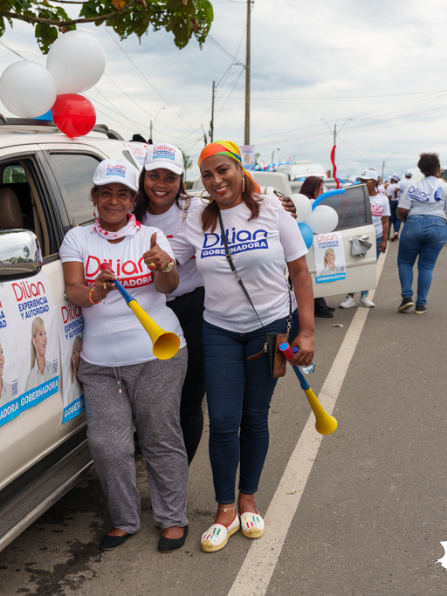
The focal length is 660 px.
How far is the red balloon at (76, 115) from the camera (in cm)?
396.9
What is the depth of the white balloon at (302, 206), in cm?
588.7
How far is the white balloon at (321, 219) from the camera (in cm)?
603.1
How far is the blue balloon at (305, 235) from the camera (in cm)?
503.1
